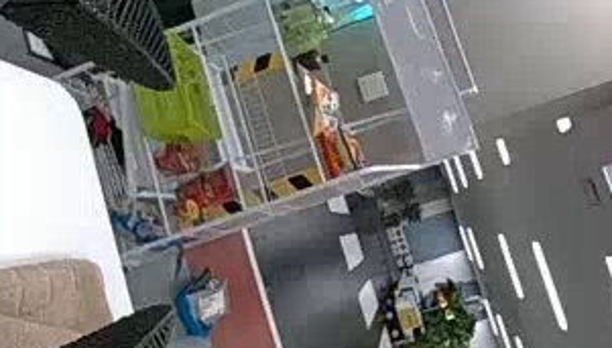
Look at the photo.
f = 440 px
In the real scene, the spot at (417, 332) and the spot at (539, 306) are separated by 2.73 meters, point to point.
The spot at (499, 82) and the spot at (521, 279) are 6.10 meters apart.
The depth of the spot at (521, 279) is 6.99 meters.
The 3D distance between the spot at (488, 137) and the spot at (346, 279) comes to 4.16 meters.
